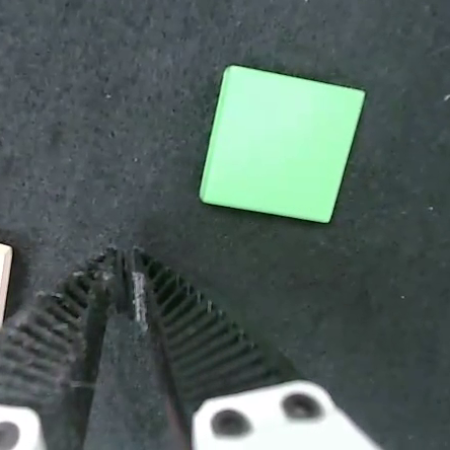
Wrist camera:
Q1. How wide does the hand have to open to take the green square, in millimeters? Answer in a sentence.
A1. The breadth of the green square is about 36 mm.

